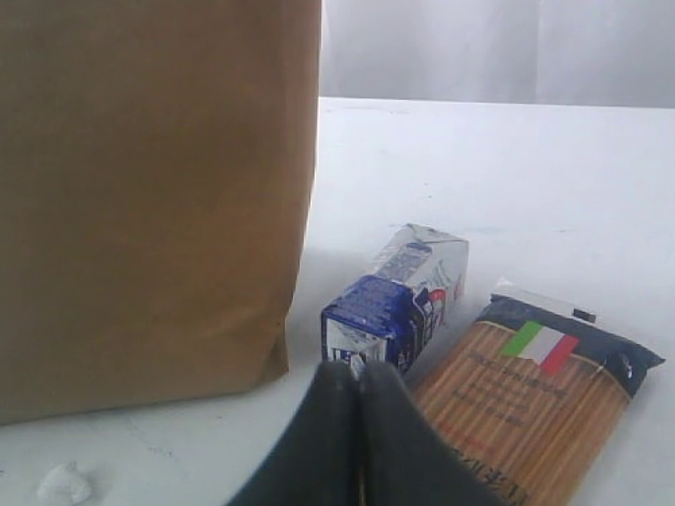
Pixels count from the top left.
depth of the spaghetti pack at 533,408
(in mm)
312
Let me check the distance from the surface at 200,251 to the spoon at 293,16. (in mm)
no spoon in view
camera to the surface at 324,232 distance pls
(in mm)
505
Point to a carton, then give the depth in mm.
392,298, 348 mm
